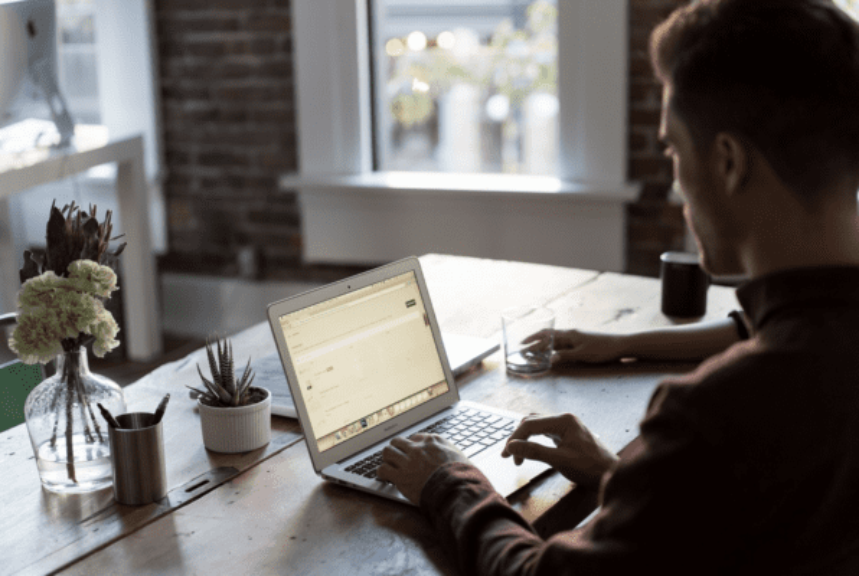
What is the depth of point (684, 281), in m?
2.07
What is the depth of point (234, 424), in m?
1.46
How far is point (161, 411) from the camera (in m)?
1.31
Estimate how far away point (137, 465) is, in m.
1.30
